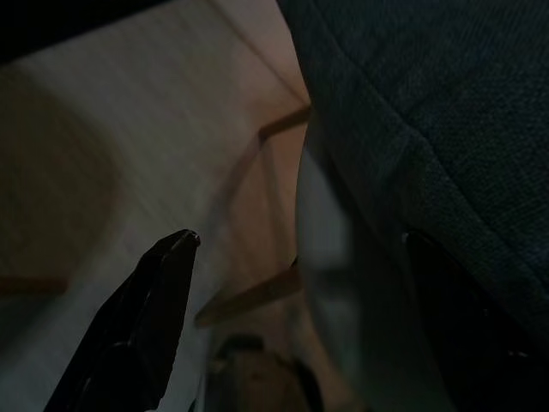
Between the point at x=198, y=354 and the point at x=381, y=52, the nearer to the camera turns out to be the point at x=381, y=52.
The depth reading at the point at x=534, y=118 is 0.082 m.
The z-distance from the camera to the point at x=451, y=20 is 0.101 m.
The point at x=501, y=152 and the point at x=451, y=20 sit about 0.043 m from each other.
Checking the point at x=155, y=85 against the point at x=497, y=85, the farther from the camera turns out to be the point at x=155, y=85.
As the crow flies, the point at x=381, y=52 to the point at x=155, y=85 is 0.577 m.
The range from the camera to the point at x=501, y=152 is 0.087 m.
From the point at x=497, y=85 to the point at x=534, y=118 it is 0.013 m.
